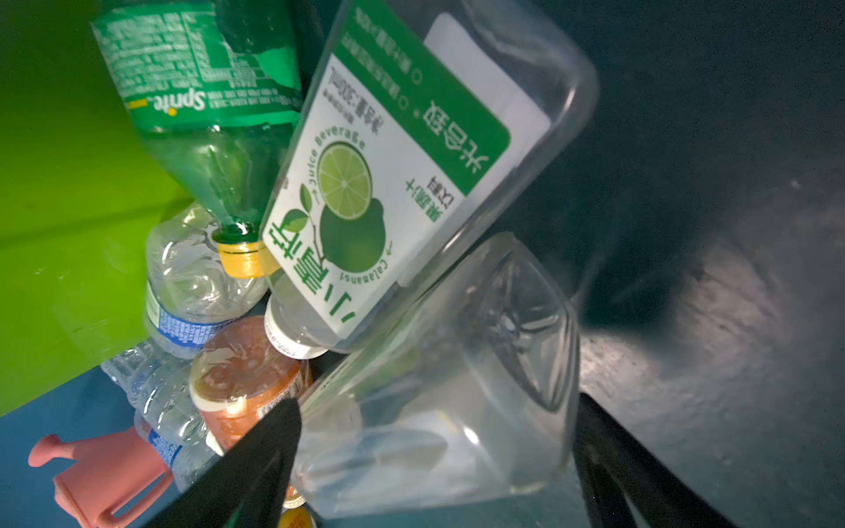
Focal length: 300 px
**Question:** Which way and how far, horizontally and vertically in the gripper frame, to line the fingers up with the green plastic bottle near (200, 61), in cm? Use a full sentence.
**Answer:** The in-plane displacement from the gripper axis to the green plastic bottle near (200, 61) amounts to 7.2 centimeters left and 9.4 centimeters up.

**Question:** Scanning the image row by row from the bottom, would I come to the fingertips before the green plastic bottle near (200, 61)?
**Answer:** Yes.

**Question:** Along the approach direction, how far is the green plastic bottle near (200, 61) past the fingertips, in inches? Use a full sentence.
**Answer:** The fingertips would draw even with the green plastic bottle near (200, 61) after a forward move of 2.0 inches.

